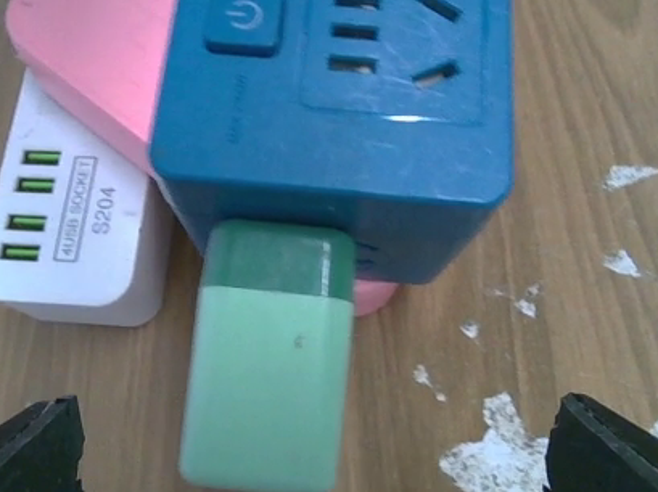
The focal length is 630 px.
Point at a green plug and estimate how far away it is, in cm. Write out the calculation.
Position in the image: (264, 415)
Edges: (256, 490), (284, 225)
Span in the image = sqrt((284 - 256)^2 + (490 - 225)^2) = 266 px
Actual span ≈ 4.3 cm
Distance = focal length * actual span / span in the image = 630 * 4.3 / 266 = 10.2 cm
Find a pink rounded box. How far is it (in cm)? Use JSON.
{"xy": [89, 24], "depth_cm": 17.9}
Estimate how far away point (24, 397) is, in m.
0.22
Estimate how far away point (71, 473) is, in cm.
9.6
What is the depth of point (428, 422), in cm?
16.6
